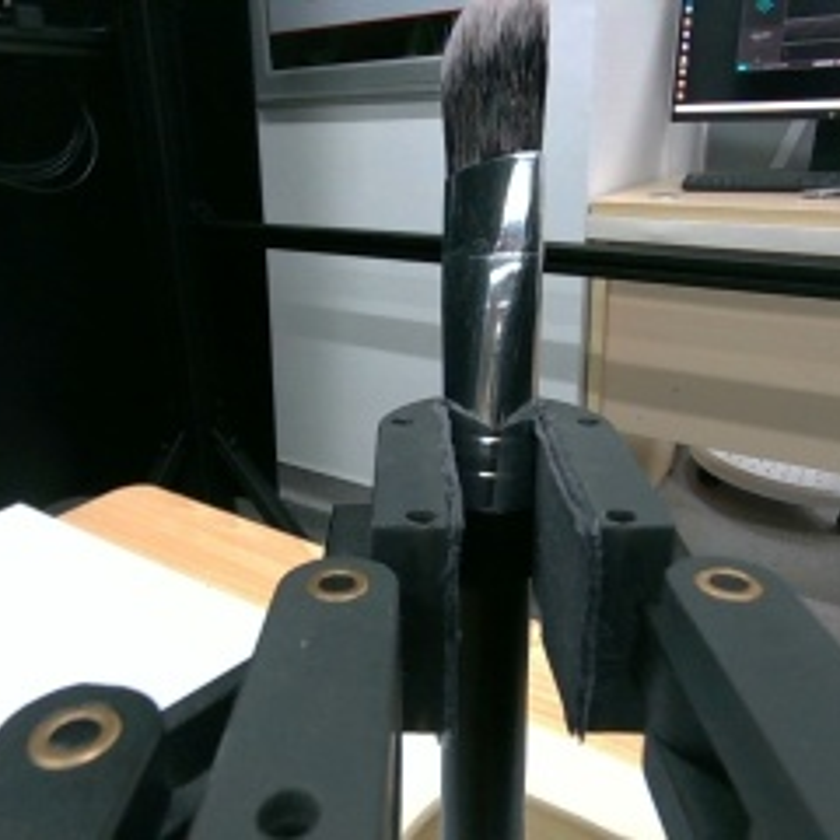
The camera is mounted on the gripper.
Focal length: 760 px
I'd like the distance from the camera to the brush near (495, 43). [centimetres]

Somewhere near 8.2 centimetres.

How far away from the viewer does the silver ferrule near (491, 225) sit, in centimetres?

Maybe 8.2 centimetres.

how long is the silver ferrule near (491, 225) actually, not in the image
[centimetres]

3.8 centimetres end to end.

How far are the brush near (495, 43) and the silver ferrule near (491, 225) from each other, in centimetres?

Close to 2.0 centimetres.

